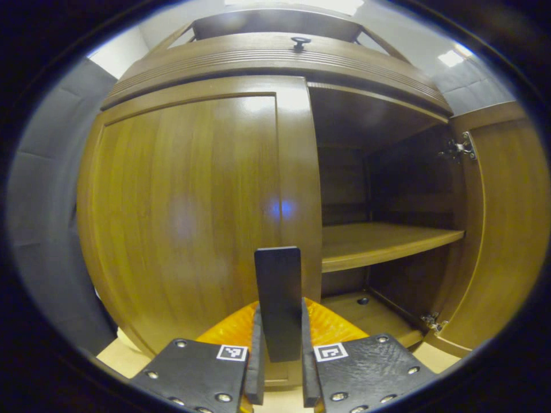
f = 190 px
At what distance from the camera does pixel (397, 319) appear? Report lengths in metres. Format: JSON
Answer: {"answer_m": 0.318}
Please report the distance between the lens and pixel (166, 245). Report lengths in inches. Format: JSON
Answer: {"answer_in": 5.7}
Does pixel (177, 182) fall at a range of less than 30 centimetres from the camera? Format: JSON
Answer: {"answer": true}
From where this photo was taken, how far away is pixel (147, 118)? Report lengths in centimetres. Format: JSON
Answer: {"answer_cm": 13.9}
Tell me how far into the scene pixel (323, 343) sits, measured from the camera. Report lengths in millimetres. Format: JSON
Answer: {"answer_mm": 65}
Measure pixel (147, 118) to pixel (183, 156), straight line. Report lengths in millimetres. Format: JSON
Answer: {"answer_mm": 77}
